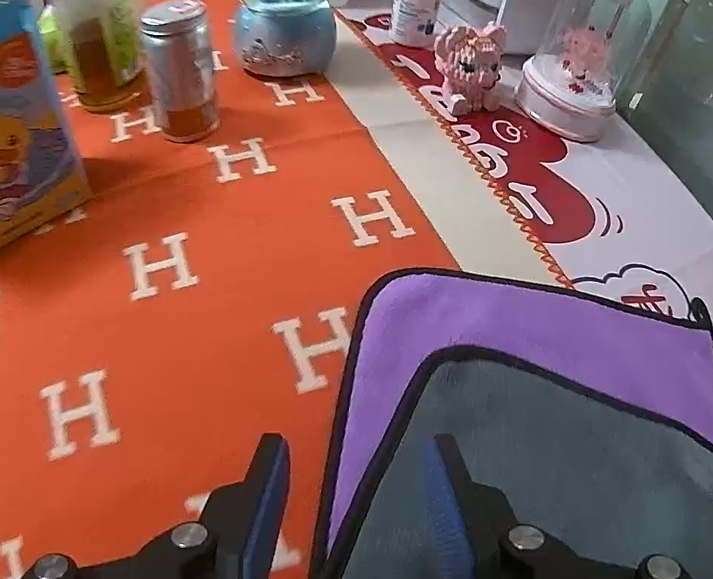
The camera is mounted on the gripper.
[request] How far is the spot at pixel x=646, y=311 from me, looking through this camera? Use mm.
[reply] Close to 304 millimeters.
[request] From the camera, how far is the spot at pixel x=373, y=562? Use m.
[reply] 0.18 meters.
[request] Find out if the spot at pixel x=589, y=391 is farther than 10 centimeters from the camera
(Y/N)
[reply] Y
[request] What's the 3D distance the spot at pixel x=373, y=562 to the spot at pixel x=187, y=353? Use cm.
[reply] My estimate is 15 centimeters.
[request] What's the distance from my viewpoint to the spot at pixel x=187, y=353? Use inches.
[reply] Around 10 inches.
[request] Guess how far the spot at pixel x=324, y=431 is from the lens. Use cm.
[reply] 24 centimeters.
